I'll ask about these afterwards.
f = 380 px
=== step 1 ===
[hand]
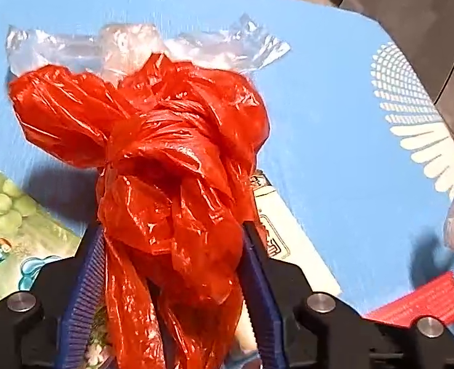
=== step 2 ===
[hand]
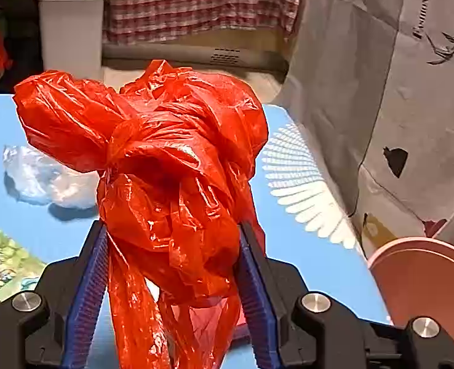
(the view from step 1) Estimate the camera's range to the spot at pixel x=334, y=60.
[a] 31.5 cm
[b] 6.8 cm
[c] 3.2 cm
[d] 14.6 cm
a

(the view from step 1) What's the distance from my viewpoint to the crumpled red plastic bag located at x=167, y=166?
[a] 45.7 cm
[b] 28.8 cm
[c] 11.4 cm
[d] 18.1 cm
c

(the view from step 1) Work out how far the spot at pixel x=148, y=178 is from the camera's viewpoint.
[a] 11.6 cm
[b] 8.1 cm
a

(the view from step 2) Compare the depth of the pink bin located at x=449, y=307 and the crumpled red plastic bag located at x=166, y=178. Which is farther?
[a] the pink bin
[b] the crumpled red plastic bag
a

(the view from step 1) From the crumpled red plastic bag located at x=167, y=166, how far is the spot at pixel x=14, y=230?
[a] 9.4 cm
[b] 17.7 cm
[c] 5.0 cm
a

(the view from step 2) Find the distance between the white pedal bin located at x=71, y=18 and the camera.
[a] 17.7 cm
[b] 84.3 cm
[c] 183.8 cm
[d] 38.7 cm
b

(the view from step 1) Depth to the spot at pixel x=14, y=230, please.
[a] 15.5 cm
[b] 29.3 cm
a

